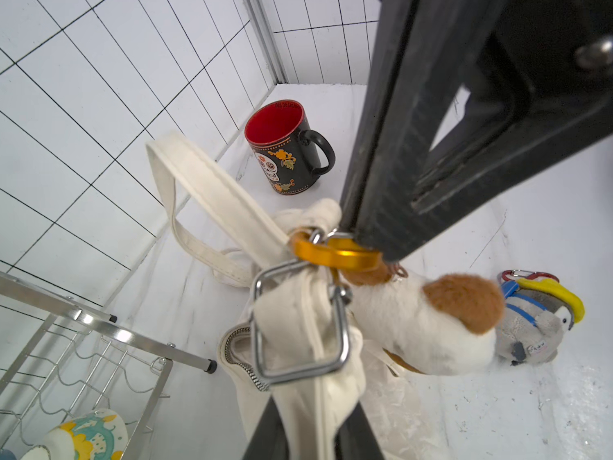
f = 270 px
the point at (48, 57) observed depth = 37.6 cm
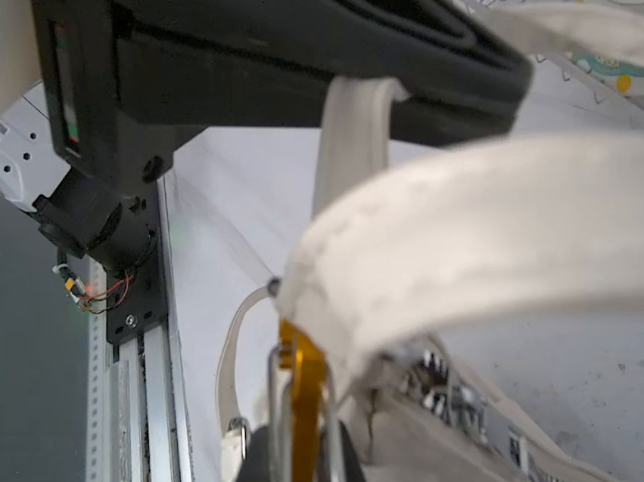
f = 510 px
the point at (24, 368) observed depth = 57.5 cm
